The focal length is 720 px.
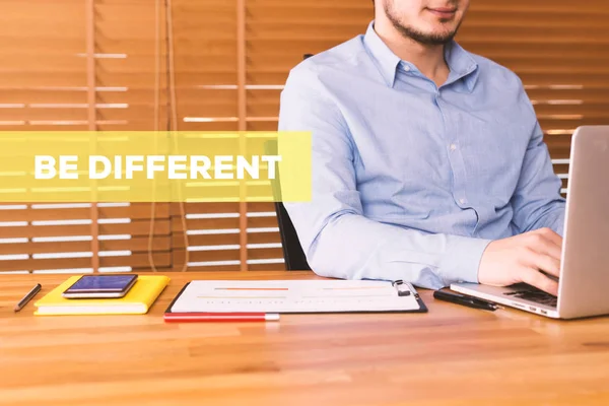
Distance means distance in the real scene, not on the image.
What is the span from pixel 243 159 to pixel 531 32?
1.21 meters

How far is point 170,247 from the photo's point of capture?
2.57m

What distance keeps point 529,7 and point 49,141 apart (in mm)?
1837

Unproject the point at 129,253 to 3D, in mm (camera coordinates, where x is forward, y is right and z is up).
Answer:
(2572, -627, -180)

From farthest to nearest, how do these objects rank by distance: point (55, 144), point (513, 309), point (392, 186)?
point (55, 144), point (392, 186), point (513, 309)

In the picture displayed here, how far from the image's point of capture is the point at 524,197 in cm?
170

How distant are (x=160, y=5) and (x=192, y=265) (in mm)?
920

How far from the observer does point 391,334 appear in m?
0.88

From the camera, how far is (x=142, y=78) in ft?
8.22

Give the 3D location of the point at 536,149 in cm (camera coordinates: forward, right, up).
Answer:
(173, 56, 13)

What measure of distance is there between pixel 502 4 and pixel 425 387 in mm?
2315

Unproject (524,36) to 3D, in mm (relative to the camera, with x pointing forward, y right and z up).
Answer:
(2746, 840, 638)

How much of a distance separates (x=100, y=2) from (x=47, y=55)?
0.26 m

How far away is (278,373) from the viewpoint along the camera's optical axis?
740 millimetres

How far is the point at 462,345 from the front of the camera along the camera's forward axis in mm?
835

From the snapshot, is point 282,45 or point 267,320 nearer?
point 267,320

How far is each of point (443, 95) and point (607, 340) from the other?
88 centimetres

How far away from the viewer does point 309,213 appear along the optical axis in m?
1.38

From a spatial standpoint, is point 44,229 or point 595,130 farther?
point 44,229

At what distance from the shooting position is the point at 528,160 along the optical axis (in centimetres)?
172

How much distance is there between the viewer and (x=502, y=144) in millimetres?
1649

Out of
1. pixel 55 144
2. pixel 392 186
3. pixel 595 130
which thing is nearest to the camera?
pixel 595 130

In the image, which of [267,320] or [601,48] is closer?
[267,320]
